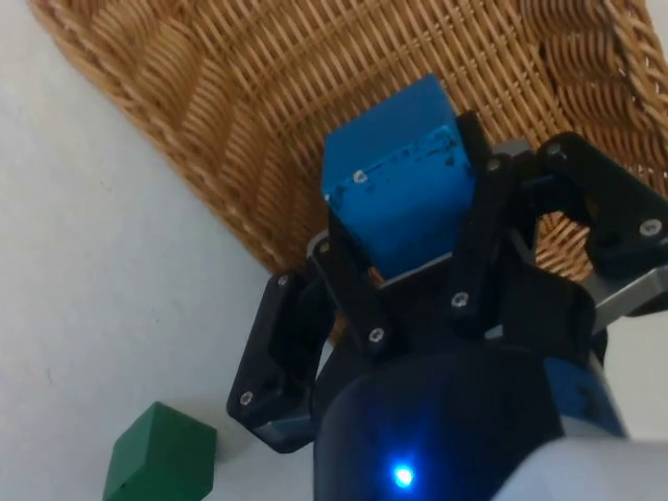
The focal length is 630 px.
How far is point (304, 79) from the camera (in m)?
0.296
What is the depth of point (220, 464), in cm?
46.4
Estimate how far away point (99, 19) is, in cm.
23.5
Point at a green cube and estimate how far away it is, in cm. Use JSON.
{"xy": [163, 458], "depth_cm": 39.3}
